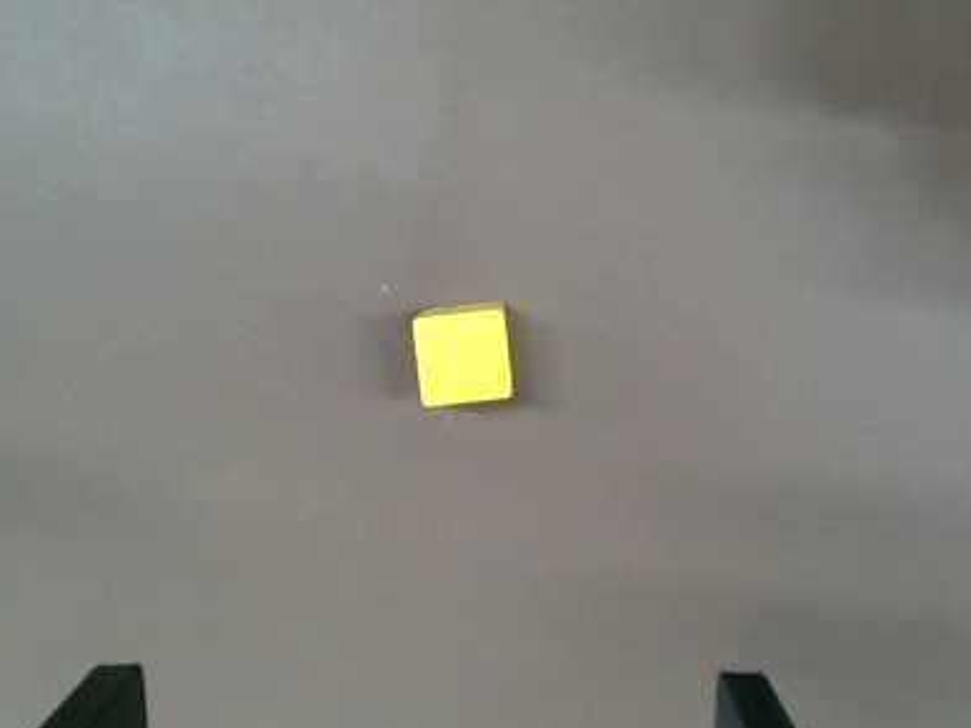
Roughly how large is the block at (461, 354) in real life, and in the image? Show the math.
Actual span ~ 5.4 cm
Endpoints: (457, 305), (467, 405)
Span in the image = sqrt((467 - 457)**2 + (405 - 305)**2) = 100 px
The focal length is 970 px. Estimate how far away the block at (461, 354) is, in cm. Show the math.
Depth = focal length * actual span / span in the image = 970 * 5.4 / 100 = 52.4 cm
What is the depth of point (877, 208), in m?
0.559
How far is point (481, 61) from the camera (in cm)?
55.3
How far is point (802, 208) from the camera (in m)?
0.560
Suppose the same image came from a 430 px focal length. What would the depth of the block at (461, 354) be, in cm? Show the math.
Depth = focal length * actual span / span in the image = 430 * 5.4 / 100 = 23.2 cm
